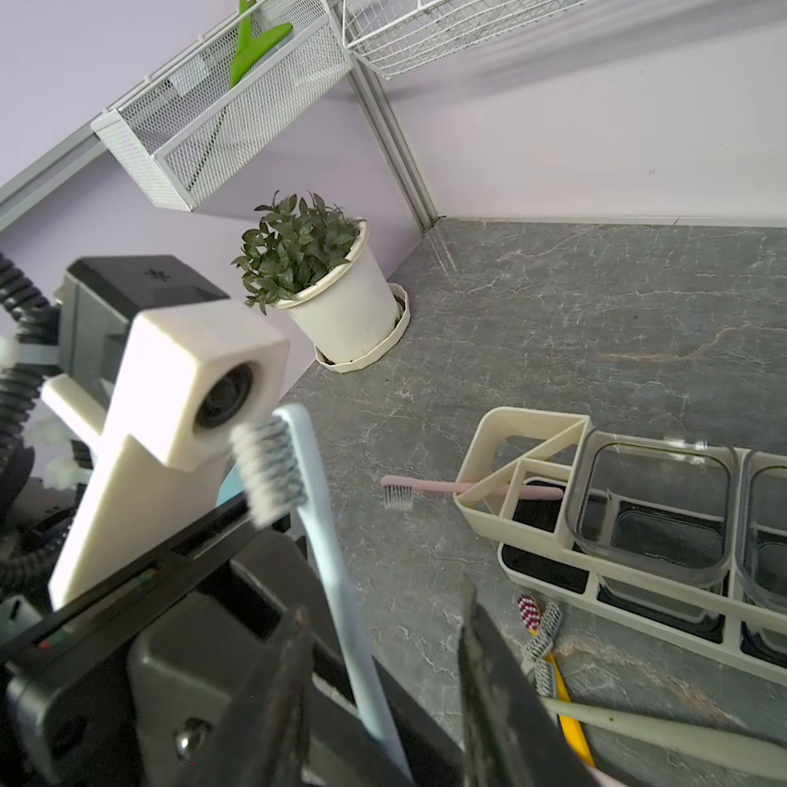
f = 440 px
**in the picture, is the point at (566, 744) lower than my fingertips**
Yes

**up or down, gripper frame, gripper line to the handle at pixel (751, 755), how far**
19 centimeters down

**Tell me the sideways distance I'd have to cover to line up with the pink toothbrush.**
2 centimeters right

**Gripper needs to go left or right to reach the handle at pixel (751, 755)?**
Right

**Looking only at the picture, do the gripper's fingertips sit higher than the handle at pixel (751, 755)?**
Yes

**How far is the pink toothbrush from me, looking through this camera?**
46 centimeters

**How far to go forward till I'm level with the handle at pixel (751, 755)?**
7 centimeters

